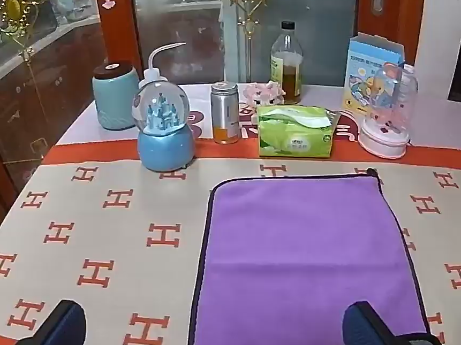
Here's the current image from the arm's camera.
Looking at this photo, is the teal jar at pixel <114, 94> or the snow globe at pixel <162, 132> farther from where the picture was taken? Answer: The teal jar is further.
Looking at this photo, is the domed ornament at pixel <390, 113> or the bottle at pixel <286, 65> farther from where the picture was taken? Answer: The bottle is further.
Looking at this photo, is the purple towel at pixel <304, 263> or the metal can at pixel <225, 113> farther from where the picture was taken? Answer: The metal can is further.
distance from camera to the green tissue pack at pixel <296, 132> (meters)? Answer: 0.552 m from the camera.
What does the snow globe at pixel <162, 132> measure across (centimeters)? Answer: About 8.2 cm across.
